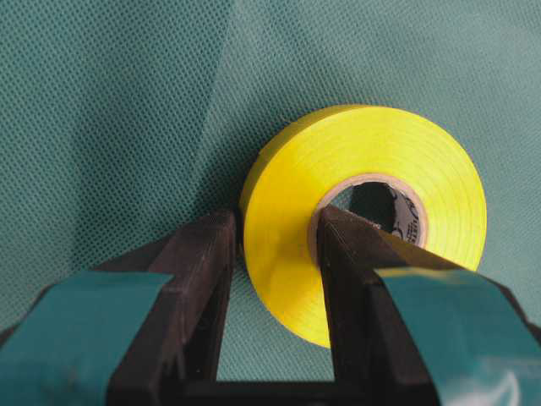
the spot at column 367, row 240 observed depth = 12.2 cm
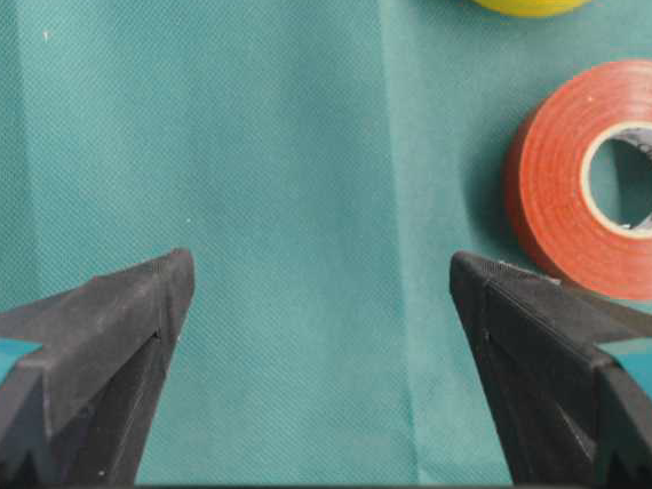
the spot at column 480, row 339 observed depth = 14.7 cm
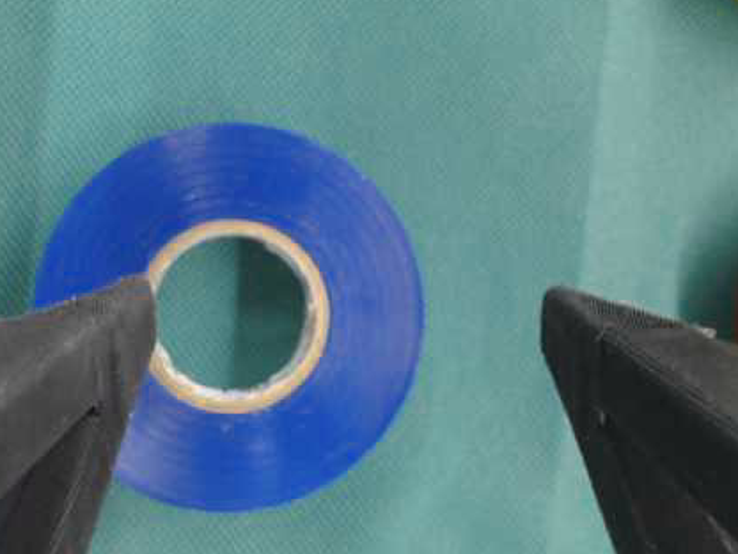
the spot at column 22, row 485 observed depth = 13.5 cm
